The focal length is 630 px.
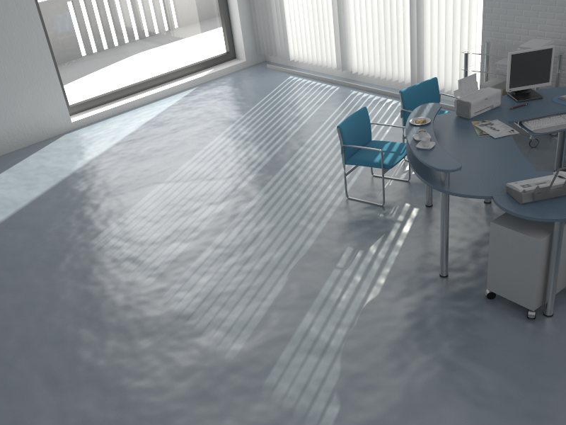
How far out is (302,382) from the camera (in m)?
3.86

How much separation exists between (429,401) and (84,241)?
11.5ft

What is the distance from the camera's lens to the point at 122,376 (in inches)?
161

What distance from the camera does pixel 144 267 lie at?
5.23 metres

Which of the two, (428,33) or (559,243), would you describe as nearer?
(559,243)

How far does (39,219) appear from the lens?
624cm

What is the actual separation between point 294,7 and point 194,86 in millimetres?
1877

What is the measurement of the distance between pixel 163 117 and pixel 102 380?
16.4 ft

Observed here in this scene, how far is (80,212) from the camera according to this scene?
6266 mm

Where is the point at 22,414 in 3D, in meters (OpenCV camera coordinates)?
(-1.65, 1.28, 3.88)

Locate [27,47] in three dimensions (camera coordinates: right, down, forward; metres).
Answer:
(-3.21, -2.07, 7.80)

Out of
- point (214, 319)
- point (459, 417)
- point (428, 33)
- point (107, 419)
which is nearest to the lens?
point (459, 417)

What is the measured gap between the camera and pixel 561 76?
20.5ft

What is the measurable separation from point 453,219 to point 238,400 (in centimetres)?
253

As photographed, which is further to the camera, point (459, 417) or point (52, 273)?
point (52, 273)

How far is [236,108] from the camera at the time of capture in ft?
27.5

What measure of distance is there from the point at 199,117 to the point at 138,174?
66.5 inches

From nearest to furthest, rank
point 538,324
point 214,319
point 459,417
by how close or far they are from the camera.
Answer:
point 459,417, point 538,324, point 214,319

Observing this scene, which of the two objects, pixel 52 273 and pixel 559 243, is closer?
pixel 559 243

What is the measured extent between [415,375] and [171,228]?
2802 mm

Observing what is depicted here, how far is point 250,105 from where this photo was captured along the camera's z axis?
8.45m

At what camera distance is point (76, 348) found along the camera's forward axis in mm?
4394

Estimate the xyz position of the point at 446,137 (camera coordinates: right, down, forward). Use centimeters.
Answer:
(125, -57, 492)
